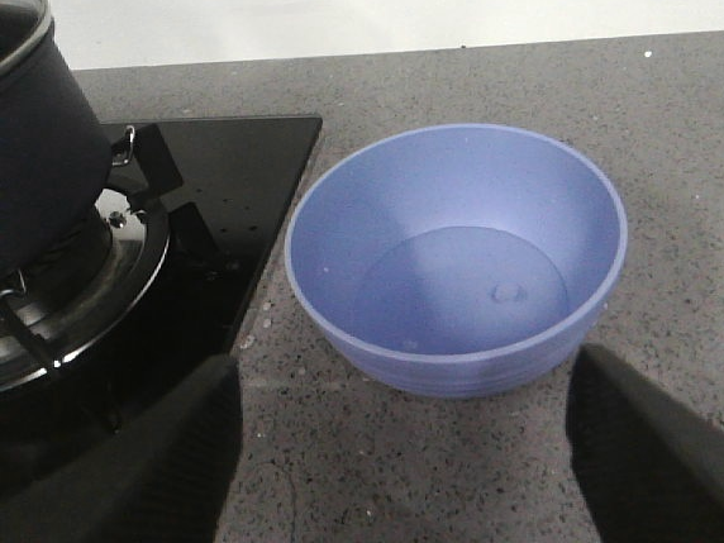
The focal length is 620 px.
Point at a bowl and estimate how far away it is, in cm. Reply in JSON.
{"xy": [457, 257], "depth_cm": 33.9}
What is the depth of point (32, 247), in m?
0.298
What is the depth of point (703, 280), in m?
0.322
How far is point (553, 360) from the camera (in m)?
0.241
